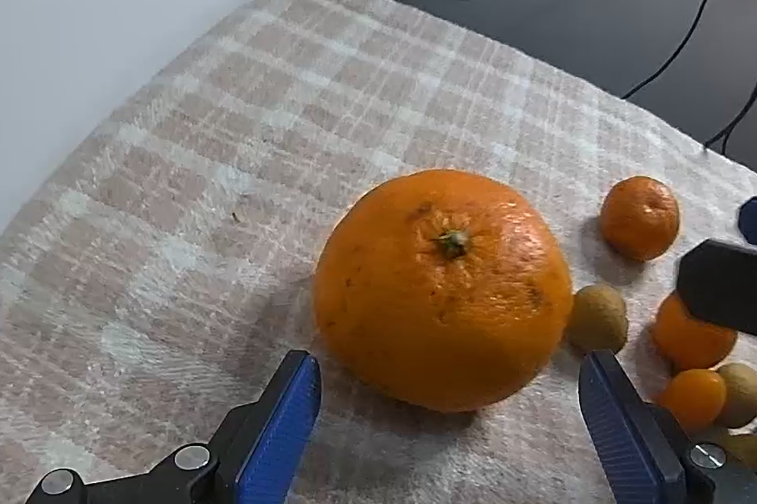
**Which appears later when sweeping across the photo from left to right, the large orange at pixel (444, 282) or the smaller orange at pixel (641, 209)?**
the smaller orange

**If the large orange at pixel (444, 282) and the smaller orange at pixel (641, 209) swapped places, would the large orange at pixel (444, 282) look smaller to the camera afterward?**
yes

**Sweeping across the picture rightward, which of the large orange at pixel (444, 282) or the smaller orange at pixel (641, 209) gets touched first?**
the large orange

**Would a camera move just long enough to touch the large orange at pixel (444, 282) be too short to touch the smaller orange at pixel (641, 209)?**
yes

